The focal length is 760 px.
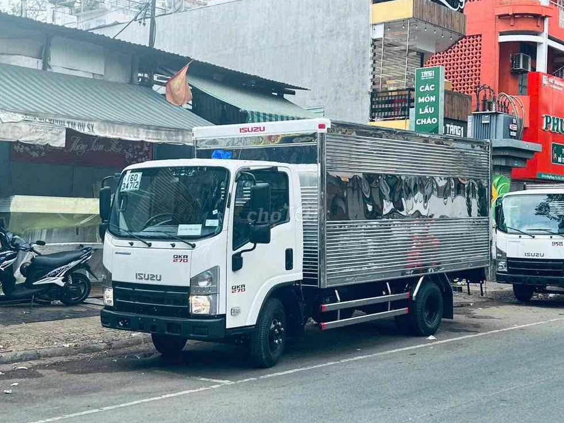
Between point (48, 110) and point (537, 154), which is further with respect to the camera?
point (537, 154)

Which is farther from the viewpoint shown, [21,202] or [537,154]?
[537,154]

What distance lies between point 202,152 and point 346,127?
2088 millimetres

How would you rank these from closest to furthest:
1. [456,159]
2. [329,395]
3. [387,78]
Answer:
[329,395] < [456,159] < [387,78]

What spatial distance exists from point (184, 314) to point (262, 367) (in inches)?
50.9

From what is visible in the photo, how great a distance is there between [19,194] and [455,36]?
1533cm

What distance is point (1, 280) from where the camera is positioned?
12250 mm

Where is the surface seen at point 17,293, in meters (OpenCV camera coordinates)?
(-4.29, 1.33, 12.37)

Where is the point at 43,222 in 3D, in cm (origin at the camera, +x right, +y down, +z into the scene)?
(-427, 20, 1367)

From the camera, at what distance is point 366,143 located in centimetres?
1022

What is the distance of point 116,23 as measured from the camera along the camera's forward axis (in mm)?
31299

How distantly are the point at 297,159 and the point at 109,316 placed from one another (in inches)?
117

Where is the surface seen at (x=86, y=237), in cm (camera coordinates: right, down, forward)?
(-372, 50, 1455)

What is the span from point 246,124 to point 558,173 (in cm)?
2071

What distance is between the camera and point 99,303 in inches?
524

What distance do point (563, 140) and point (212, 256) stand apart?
23359mm

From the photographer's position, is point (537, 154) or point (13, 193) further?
point (537, 154)

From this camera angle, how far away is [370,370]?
9.11 meters

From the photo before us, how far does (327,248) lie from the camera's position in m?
9.51

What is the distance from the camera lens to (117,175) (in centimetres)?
954

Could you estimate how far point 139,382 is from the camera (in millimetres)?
8306

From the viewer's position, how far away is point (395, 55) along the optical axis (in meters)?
23.7

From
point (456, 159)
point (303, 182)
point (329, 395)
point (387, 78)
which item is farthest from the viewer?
point (387, 78)
